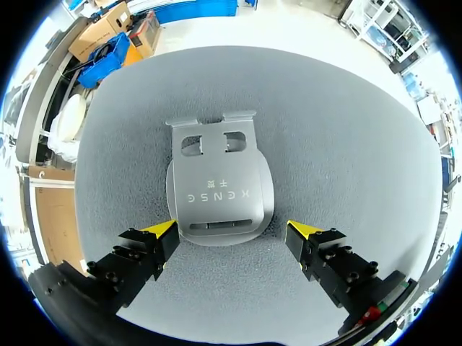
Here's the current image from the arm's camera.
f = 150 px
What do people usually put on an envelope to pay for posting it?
A postage stamp

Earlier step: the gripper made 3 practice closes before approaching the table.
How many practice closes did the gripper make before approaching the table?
The gripper made 3 practice closes.

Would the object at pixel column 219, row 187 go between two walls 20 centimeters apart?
Yes.

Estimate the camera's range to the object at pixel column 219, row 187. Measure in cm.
9.8

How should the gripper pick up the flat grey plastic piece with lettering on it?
Grip its opposite side edges gently.

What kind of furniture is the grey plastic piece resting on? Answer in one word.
Table

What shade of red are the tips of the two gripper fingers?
They're yellow, not red.

